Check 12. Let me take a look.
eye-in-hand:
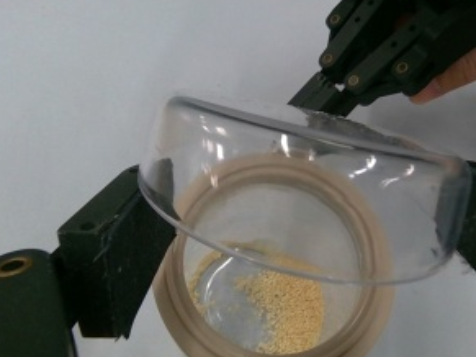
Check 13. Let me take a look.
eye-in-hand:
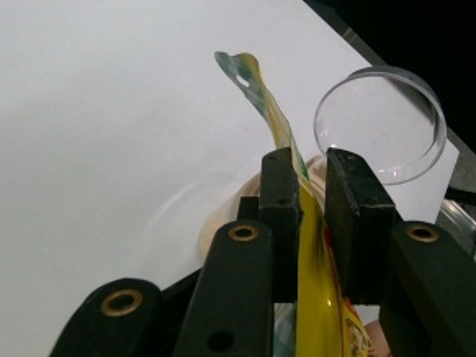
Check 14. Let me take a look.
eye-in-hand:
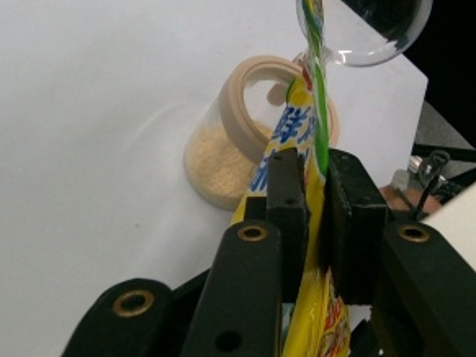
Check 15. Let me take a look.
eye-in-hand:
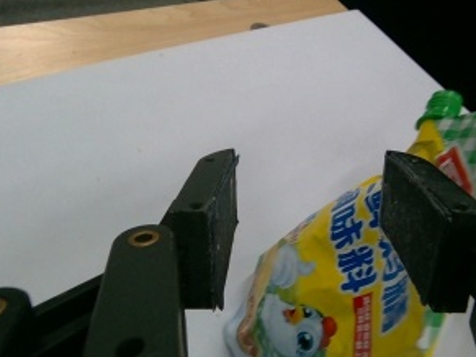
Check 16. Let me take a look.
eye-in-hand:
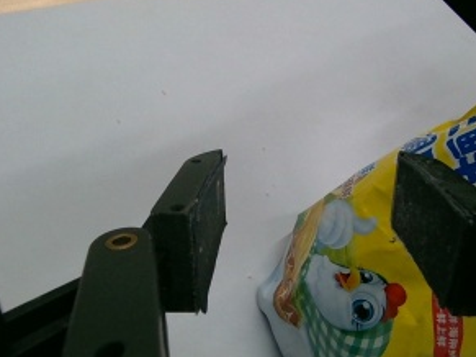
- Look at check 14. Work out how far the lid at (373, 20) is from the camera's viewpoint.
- 21.5 cm
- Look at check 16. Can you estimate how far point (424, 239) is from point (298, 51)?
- 30.8 cm
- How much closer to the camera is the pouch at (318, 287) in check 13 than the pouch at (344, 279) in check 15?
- 8.6 cm
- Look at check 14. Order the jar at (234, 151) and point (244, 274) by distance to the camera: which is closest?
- point (244, 274)
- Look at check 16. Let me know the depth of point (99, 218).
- 22.0 cm
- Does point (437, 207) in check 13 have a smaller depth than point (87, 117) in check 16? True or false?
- false
